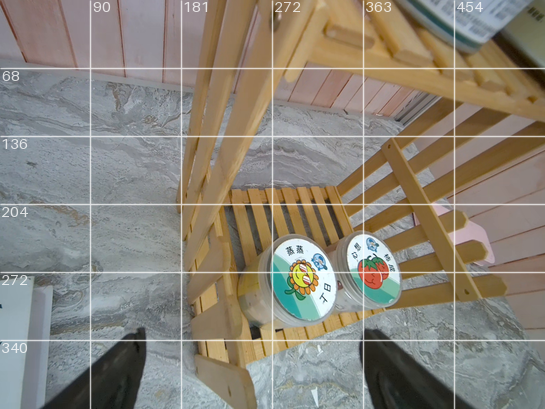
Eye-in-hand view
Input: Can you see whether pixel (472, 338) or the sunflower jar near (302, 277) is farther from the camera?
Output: Pixel (472, 338)
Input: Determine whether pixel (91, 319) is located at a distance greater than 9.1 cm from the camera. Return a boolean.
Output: True
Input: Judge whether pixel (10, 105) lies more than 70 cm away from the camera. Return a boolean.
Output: False
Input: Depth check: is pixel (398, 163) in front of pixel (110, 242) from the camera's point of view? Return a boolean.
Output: False
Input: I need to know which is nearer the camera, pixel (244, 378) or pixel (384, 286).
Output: Pixel (244, 378)
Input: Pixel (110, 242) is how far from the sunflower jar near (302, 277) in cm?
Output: 23 cm
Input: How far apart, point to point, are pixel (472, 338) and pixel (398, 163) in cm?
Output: 36 cm
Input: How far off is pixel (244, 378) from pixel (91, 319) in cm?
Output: 20 cm
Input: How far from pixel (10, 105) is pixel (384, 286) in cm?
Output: 51 cm
